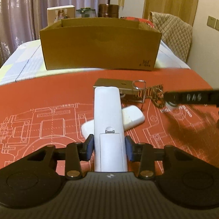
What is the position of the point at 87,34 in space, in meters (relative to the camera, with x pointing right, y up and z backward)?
(-0.055, 0.187, -0.273)

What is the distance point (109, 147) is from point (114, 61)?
10.74 inches

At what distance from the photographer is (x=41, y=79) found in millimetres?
308

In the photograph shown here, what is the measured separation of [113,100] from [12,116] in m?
0.221

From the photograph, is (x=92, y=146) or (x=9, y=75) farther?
(x=9, y=75)

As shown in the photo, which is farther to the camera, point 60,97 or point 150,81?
point 150,81

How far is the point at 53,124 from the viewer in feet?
0.697

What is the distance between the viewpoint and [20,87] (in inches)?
11.02

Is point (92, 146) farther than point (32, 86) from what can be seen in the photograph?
No

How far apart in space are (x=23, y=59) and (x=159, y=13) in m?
0.801

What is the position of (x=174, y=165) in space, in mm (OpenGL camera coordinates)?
(39, -34, -63)

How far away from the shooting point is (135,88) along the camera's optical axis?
0.240 meters

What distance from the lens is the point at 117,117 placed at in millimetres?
162

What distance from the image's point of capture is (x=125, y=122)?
0.674ft

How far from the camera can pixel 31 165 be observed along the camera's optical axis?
61mm

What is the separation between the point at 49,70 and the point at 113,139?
0.311 m

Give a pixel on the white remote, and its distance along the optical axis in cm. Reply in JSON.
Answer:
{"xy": [109, 124], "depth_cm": 15.4}

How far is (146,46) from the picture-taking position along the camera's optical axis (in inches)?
12.10
